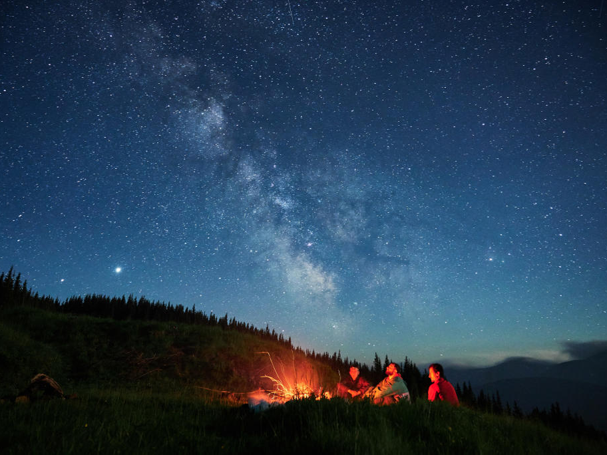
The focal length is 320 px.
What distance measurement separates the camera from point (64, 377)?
15.7 meters

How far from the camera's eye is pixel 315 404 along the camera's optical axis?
5.71 meters

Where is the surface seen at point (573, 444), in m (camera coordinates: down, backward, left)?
(4.52, -6.48, -5.59)

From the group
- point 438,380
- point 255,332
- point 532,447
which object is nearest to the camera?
point 532,447

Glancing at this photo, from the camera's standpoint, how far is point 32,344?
17565 mm

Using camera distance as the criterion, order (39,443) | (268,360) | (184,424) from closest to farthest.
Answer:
(39,443), (184,424), (268,360)

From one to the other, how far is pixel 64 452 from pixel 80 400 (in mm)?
5622

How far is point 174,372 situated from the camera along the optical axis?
19322mm

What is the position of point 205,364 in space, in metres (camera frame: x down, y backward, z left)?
(9.71, -22.15, 6.81)

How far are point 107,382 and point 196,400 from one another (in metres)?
8.42

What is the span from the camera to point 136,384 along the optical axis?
16083mm

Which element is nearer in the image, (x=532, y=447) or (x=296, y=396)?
(x=532, y=447)

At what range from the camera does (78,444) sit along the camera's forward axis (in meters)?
4.15

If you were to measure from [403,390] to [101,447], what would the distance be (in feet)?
23.1

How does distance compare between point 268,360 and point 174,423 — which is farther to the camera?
point 268,360

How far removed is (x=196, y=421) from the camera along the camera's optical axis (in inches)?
249

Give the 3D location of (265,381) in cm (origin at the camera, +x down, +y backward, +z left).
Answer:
(1103, -2241, 266)

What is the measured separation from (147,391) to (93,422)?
903cm

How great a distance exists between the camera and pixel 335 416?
532 centimetres

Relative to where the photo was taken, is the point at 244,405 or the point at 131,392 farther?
the point at 131,392

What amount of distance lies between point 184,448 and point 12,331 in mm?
20748

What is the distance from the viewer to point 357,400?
611cm

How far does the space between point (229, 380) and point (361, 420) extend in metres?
18.7
